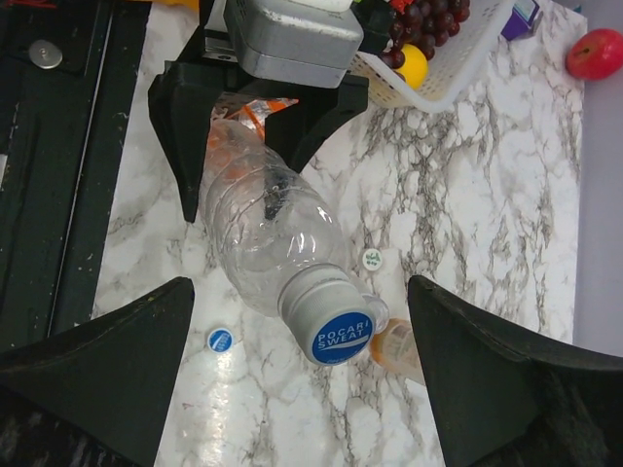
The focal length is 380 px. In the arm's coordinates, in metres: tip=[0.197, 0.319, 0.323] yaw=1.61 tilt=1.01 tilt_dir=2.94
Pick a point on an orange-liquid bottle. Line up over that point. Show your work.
Orange-liquid bottle: pixel (392, 347)
Spot straight below the gripper: (298, 286)
Gap right in the image ≈ 0.198 m
Gap up in the image ≈ -0.084 m
Image right, in the arm's axes = (cos(yaw), sin(yaw)) = (cos(1.61), sin(1.61)) = (-0.039, 0.999)
Image up, in the arm's axes = (-sin(yaw), cos(yaw)) = (-0.999, -0.039)
Move = gap right * image right + gap up * image up = 0.198 * (-0.039, 0.999) + (-0.084) * (-0.999, -0.039) = (0.076, 0.201) m
Target = tip + move = (0.197, 0.319) + (0.076, 0.201) = (0.273, 0.520) m
Distance to move = sqrt(0.076^2 + 0.201^2) = 0.215 m
Lined up already (within 0.02 m)? 0.215 >= 0.02, so no
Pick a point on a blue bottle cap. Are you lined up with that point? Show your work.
Blue bottle cap: pixel (219, 340)
Spot straight below the gripper: (298, 286)
Gap right in the image ≈ 0.008 m, ignoring height (the point only appears left of the landing spot because of the viewpoint)
Gap up in the image ≈ -0.070 m
Image right, in the arm's axes = (cos(yaw), sin(yaw)) = (cos(1.61), sin(1.61)) = (-0.039, 0.999)
Image up, in the arm's axes = (-sin(yaw), cos(yaw)) = (-0.999, -0.039)
Move = gap right * image right + gap up * image up = 0.008 * (-0.039, 0.999) + (-0.070) * (-0.999, -0.039) = (0.070, 0.011) m
Target = tip + move = (0.197, 0.319) + (0.070, 0.011) = (0.267, 0.330) m
Distance to move = sqrt(0.070^2 + 0.011^2) = 0.071 m
Lined up (within 0.02 m)? 0.071 >= 0.02, so no
